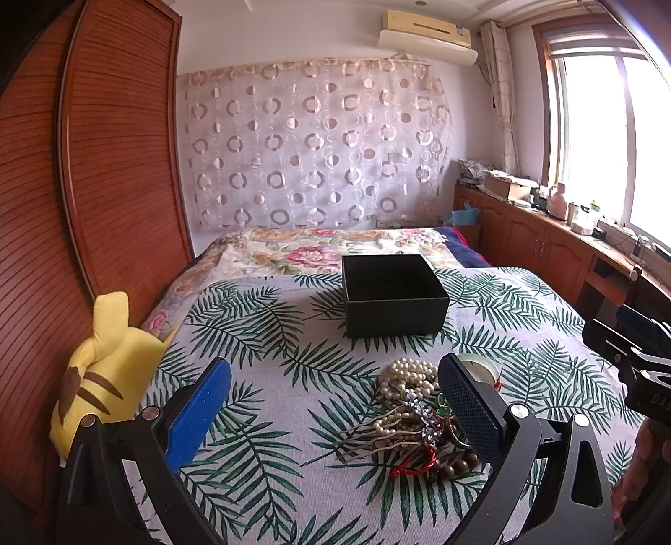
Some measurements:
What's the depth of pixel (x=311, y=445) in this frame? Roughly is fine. Pixel (x=311, y=445) sits about 8 inches away.
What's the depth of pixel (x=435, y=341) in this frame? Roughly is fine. Pixel (x=435, y=341) sits about 12 inches away.
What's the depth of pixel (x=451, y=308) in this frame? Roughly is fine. Pixel (x=451, y=308) sits about 14 inches away.
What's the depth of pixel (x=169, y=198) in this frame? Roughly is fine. Pixel (x=169, y=198) sits about 39 inches away.
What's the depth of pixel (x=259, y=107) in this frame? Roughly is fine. Pixel (x=259, y=107) sits about 64 inches away.
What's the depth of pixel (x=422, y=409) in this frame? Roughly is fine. Pixel (x=422, y=409) sits about 8 inches away.
